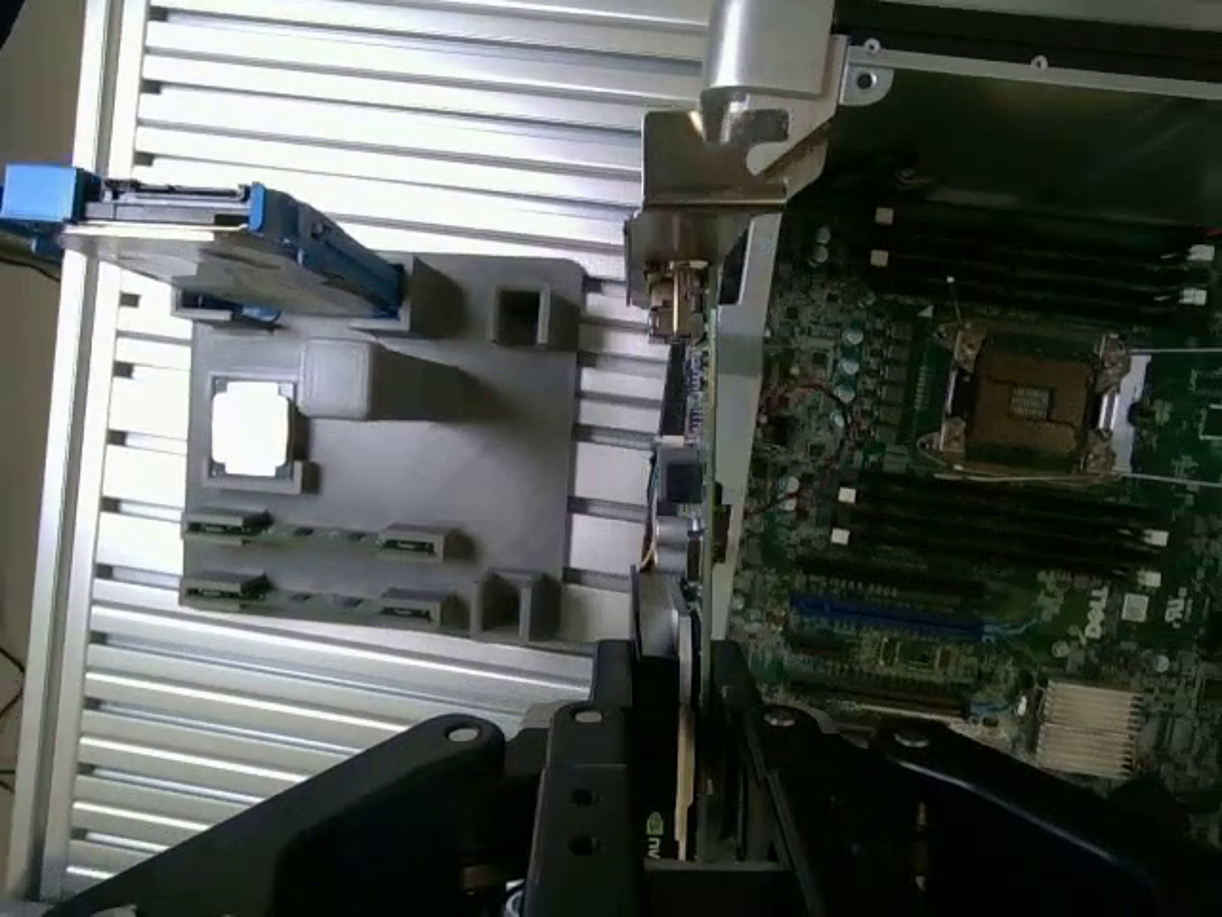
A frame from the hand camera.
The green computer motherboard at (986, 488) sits 0.37 metres from the camera.
